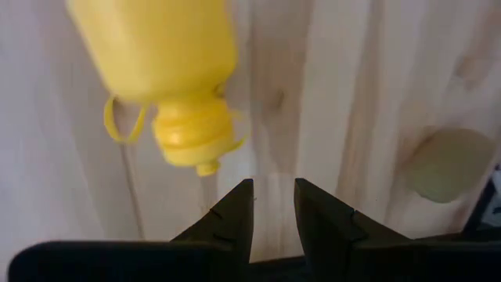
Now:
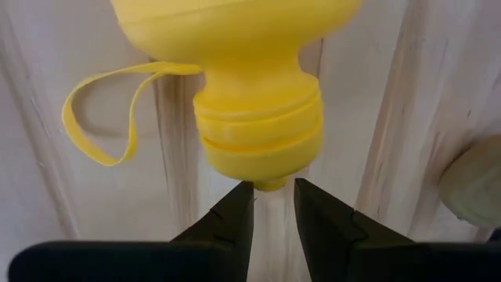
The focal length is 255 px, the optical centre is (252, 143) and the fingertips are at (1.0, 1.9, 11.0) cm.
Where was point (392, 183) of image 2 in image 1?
[366, 169]
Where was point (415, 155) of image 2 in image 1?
[384, 145]
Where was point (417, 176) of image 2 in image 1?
[388, 163]
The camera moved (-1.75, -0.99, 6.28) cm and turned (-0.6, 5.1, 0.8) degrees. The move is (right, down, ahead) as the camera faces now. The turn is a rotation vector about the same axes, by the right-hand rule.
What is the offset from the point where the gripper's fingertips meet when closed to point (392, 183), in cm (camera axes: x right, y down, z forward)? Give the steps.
Same point in image 1: (366, 169)
Lens distortion: small
Corrected for the turn = (366, 169) rotated by (0.6, -5.1, -0.8) degrees = (340, 164)
Disparity in x = 340 − 392 = -52 px
Pixels from centre = 340 − 252 = 88 px
Depth = (focal length × move right − pixels from centre × move ahead) ÷ disparity = (255 × (-1.75) − 88 × 6.28) ÷ (-52) = (-446.25 − 552.64) ÷ (-52) = -998.89 ÷ (-52) = 19.2 cm
Right of the camera ≈ 10.7 cm
Down from the camera ≈ 3.0 cm
From the fingertips = (right, down, depth) − fingertips = (10.7, 3.0, 19.2) − (1.0, 1.9, 11.0) = (9.7, 1.1, 8.2) cm
Between the fingers? no
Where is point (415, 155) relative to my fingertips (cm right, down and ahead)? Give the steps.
Same point in image 1: (384, 145)
Lens distortion: small
Corrected for the turn = (384, 145) rotated by (0.6, -5.1, -0.8) degrees = (356, 141)
Disparity in x = 356 − 415 = -59 px
Pixels from centre = 356 − 252 = 104 px
Depth = (focal length × move right − pixels from centre × move ahead) ÷ disparity = (255 × (-1.75) − 104 × 6.28) ÷ (-59) = (-446.25 − 653.12) ÷ (-59) = -1099.37 ÷ (-59) = 18.6 cm
Right of the camera = (x − centre x) × depth ÷ focal length = (415 − 252) × 18.6 ÷ 255 = 11.9 cm
Down from the camera = (y − centre y) × depth ÷ focal length = (155 − 143) × 18.6 ÷ 255 = 0.9 cm
From the fingertips = (right, down, depth) − fingertips = (11.9, 0.9, 18.6) − (1.0, 1.9, 11.0) = (10.9, -1.0, 7.6) cm
Between the fingers? no
